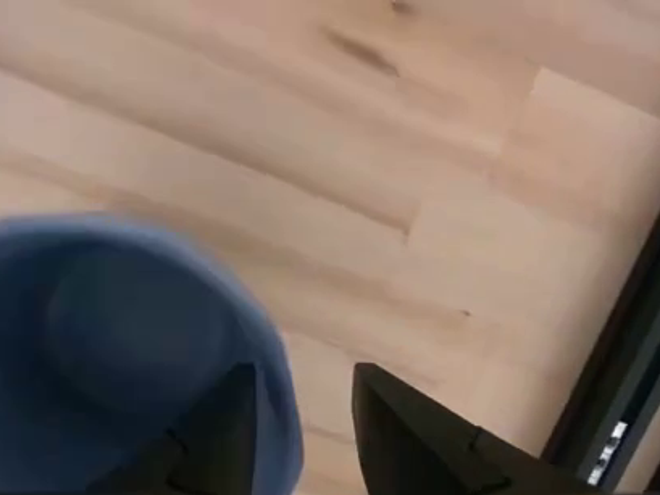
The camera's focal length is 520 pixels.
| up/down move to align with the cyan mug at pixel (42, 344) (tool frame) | down by 0.027 m |
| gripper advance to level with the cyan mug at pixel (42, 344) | 0.073 m |
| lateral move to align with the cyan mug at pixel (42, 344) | left by 0.090 m |
